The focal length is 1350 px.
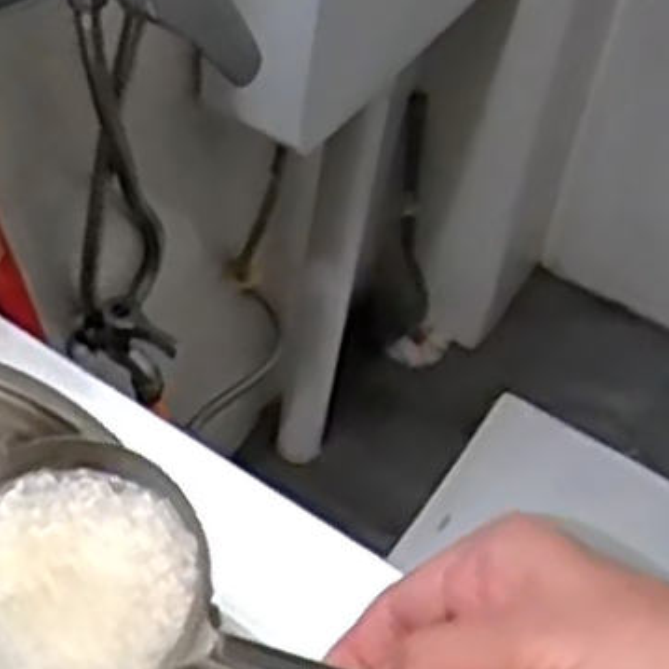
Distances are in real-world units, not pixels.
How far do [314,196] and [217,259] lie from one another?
0.342 ft

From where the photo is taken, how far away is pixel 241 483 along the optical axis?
27.54 inches

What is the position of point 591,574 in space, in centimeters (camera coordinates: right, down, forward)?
(6.5, 6.0, 36.1)

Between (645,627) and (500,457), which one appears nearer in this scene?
(645,627)

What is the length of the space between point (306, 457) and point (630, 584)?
1.079 meters

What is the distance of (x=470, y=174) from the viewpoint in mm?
1476

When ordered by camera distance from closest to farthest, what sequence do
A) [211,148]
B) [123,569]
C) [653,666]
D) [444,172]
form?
[653,666]
[123,569]
[211,148]
[444,172]

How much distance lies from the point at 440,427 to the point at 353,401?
0.343 ft

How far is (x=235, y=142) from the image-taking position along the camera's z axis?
1.072 meters

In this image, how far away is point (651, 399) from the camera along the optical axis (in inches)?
63.23

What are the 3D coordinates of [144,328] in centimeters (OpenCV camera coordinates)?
(-13.4, -0.4, 95.3)

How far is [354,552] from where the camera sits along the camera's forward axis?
683 millimetres

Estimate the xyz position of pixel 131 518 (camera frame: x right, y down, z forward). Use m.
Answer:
(-0.070, 0.063, 0.473)

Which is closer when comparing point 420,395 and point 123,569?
point 123,569

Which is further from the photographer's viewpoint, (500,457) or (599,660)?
(500,457)

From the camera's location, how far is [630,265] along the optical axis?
5.920 feet

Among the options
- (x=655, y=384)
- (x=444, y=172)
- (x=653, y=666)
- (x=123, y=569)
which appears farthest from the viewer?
(x=655, y=384)

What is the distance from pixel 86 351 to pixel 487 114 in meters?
0.602

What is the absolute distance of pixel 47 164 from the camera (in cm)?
89.5

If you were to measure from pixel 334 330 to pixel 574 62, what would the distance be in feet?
1.302

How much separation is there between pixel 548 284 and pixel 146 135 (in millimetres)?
713

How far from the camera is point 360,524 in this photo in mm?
1417

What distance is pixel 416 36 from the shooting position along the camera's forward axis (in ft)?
3.567
